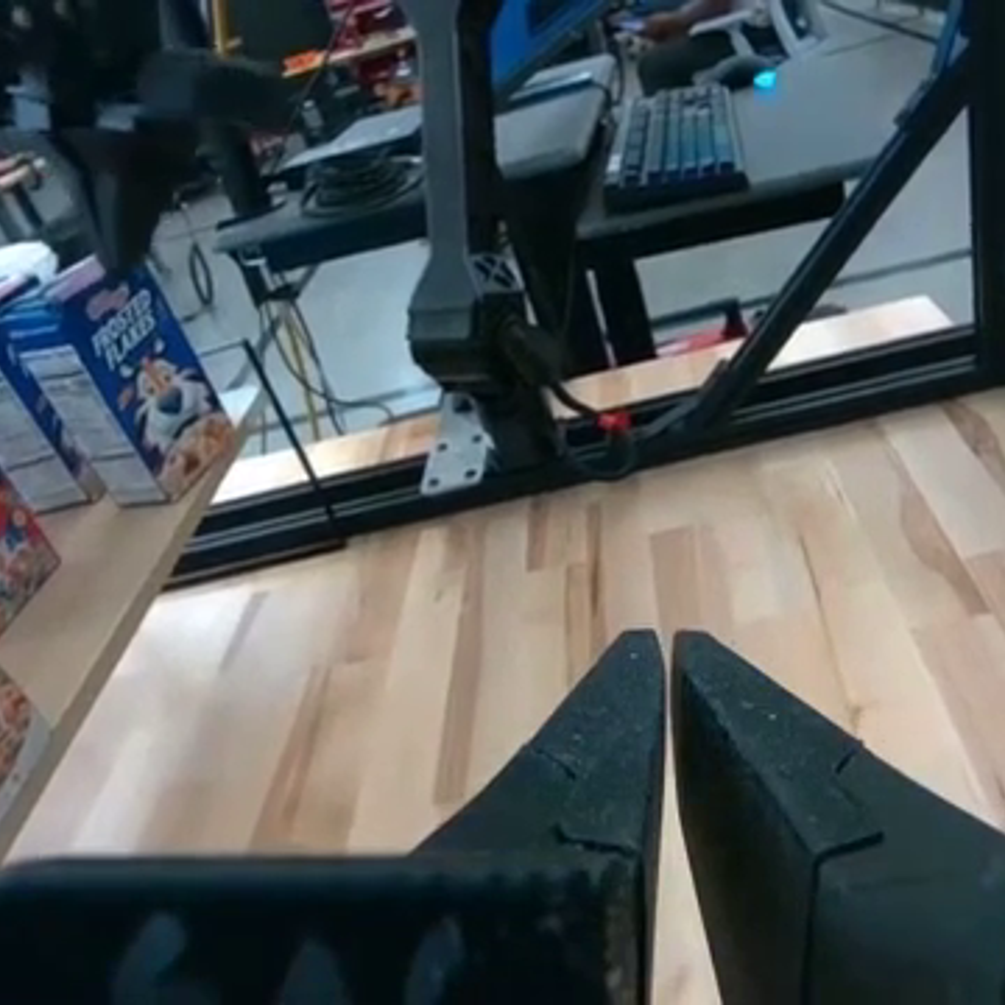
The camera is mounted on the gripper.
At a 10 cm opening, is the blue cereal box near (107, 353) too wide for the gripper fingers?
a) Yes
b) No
b) No

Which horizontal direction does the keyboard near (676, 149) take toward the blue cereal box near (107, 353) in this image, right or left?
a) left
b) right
a) left

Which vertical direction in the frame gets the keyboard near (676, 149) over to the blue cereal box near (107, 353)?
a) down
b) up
a) down

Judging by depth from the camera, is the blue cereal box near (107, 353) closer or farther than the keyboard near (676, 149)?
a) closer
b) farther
a) closer

